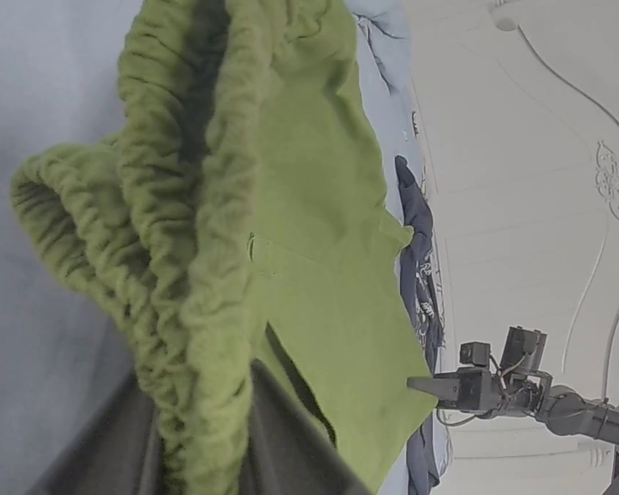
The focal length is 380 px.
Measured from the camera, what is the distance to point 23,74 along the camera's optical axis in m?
0.084

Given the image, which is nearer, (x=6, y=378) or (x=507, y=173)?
(x=6, y=378)

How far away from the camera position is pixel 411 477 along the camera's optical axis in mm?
593

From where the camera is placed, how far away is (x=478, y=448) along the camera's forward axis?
99.8 cm

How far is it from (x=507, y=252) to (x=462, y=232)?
139 millimetres

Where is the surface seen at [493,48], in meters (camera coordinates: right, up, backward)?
(0.642, 0.609, -1.122)

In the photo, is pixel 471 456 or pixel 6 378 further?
pixel 471 456

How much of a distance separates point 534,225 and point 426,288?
1.497ft

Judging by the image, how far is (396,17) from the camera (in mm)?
760

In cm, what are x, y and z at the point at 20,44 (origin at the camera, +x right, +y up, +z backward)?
(-8.8, 6.2, -8.2)

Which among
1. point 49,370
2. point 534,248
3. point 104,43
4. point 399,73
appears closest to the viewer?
point 49,370

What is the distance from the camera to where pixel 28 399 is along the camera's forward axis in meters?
0.085

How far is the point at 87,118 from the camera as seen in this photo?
4.28 inches

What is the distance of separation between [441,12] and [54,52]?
4.836 ft

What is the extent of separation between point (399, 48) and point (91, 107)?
0.884 meters

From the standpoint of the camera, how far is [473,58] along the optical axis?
114.9cm

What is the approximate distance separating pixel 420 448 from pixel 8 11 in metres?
0.732

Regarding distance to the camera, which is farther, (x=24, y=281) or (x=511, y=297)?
(x=511, y=297)

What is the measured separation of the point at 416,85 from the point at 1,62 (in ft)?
4.385

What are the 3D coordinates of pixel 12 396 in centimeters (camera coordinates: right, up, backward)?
(-7.7, -4.6, -8.0)

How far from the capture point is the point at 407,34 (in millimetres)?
848

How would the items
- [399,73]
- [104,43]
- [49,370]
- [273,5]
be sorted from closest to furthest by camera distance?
[273,5] → [49,370] → [104,43] → [399,73]

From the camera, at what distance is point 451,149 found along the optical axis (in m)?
1.158
